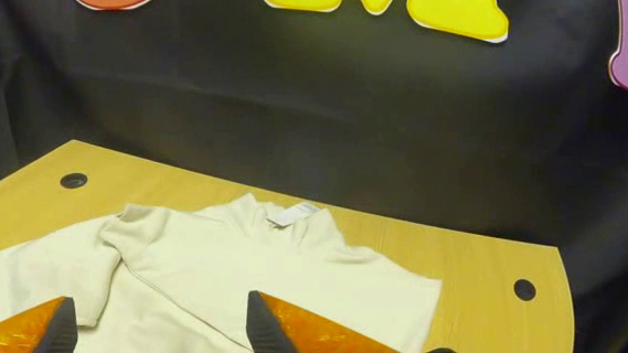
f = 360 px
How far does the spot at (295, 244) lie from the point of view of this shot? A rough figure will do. 20 inches
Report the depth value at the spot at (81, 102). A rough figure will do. 25 inches
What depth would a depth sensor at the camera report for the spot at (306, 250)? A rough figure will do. 20 inches
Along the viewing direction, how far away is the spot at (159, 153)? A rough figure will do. 26 inches
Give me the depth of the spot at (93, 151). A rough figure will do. 26 inches
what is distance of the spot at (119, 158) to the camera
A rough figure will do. 26 inches
